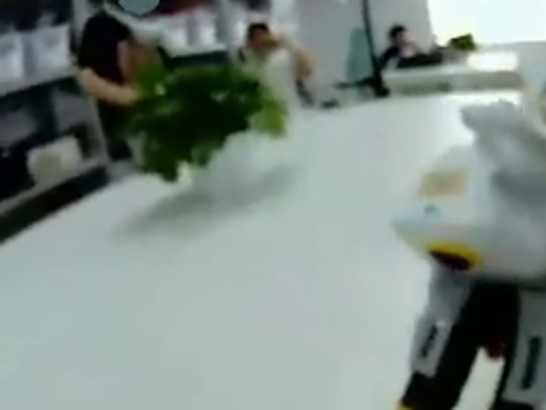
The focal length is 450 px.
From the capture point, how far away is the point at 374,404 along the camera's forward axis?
1.043 feet

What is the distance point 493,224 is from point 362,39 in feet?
6.81

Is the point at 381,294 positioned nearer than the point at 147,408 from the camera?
No

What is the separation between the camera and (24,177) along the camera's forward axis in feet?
7.22

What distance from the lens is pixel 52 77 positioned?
213.8 cm

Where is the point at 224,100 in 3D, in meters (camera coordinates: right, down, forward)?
(-0.094, -0.191, 0.821)

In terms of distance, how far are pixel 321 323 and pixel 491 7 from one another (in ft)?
16.29

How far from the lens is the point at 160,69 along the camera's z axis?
0.88 metres

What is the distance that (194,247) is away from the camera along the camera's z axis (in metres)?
0.72

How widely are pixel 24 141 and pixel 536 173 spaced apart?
2.98m

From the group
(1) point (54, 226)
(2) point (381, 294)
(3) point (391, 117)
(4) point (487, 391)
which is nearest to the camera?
(4) point (487, 391)

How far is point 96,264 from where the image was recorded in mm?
742

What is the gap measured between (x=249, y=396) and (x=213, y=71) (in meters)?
0.66

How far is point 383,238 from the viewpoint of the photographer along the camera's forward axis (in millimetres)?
591

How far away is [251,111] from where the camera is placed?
2.736 feet

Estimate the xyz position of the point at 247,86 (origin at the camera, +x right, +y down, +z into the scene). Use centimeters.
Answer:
(-5.3, -22.6, 84.4)

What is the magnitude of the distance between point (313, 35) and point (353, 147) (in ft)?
14.04

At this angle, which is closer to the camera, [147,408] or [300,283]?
[147,408]

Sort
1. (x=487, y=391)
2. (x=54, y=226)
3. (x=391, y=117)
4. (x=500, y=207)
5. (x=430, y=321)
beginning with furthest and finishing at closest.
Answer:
(x=391, y=117) > (x=54, y=226) > (x=487, y=391) > (x=430, y=321) > (x=500, y=207)

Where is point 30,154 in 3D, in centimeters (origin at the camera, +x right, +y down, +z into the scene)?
(-135.1, -28.6, 223.5)

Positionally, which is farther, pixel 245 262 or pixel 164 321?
pixel 245 262

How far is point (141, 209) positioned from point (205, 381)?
26.83 inches

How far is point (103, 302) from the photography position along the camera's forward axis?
1.968 feet
